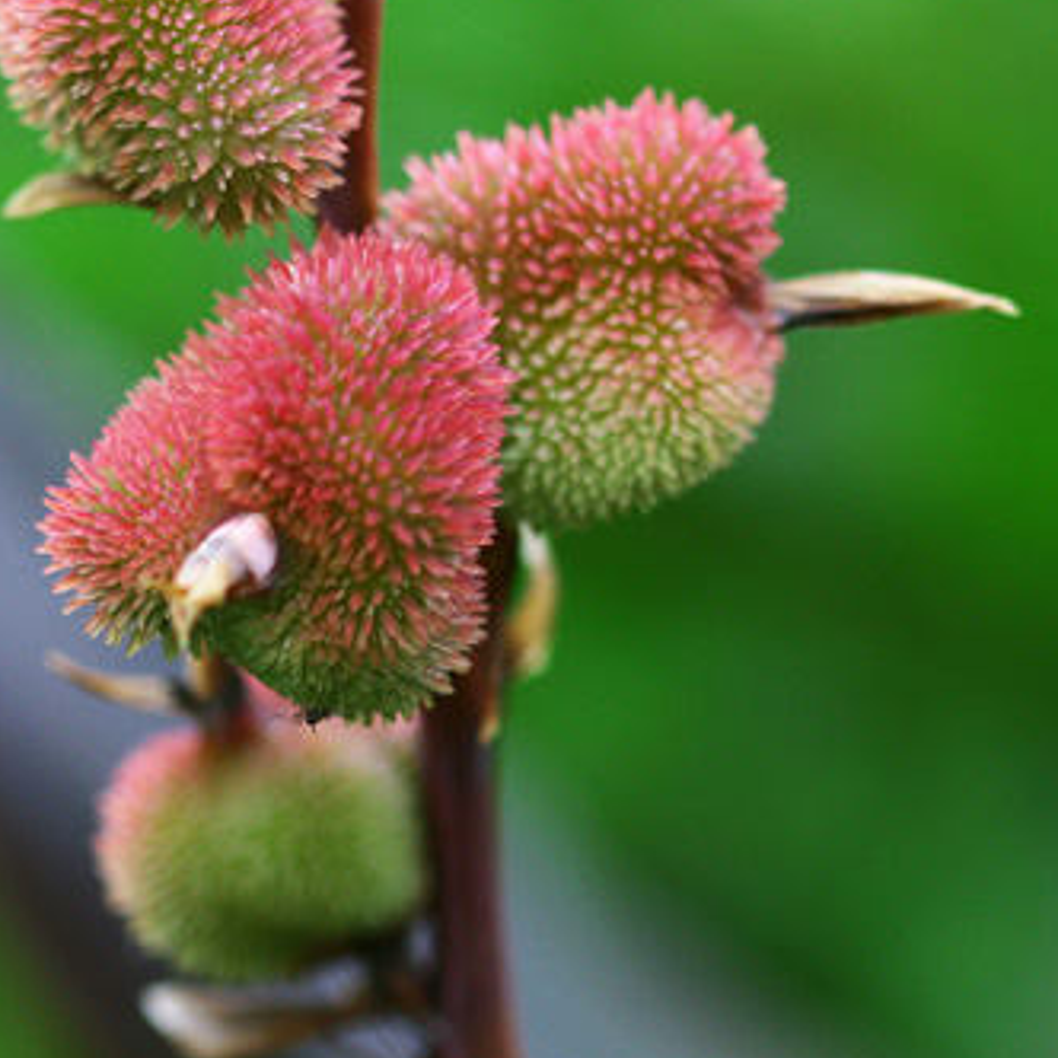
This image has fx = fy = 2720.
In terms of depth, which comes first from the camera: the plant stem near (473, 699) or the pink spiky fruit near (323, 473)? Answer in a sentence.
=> Of the plant stem near (473, 699) and the pink spiky fruit near (323, 473), the one in front from the camera's view is the pink spiky fruit.
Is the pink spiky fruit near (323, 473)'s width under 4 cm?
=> yes
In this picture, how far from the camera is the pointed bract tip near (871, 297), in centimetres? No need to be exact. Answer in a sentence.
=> The distance between the lens and the pointed bract tip near (871, 297) is 17 cm.
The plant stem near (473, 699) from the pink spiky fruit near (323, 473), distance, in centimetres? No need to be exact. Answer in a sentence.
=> The real-world distance between the plant stem near (473, 699) and the pink spiky fruit near (323, 473) is approximately 3 cm.
